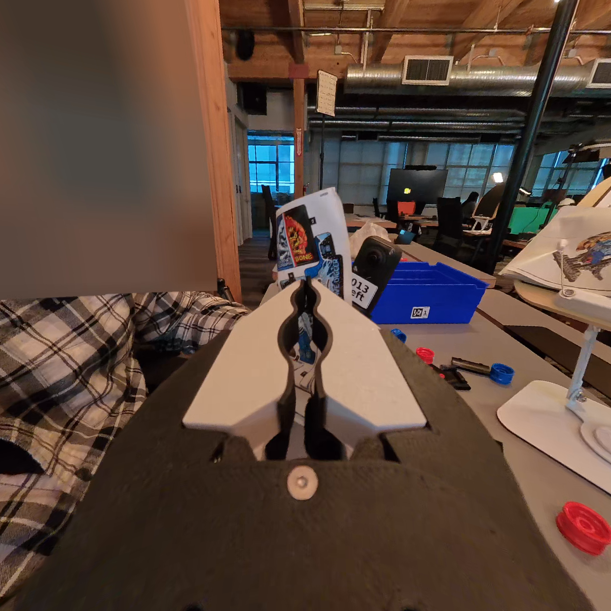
[INFO] nearer item, pixel (96, 465) vs pixel (495, 432): pixel (96, 465)
[INFO] range to pixel (480, 331) (centimeters): 57.7
[INFO] range to pixel (533, 17) (centimeters): 358.0
[INFO] farther target (pixel (380, 426), pixel (407, 253)): pixel (407, 253)
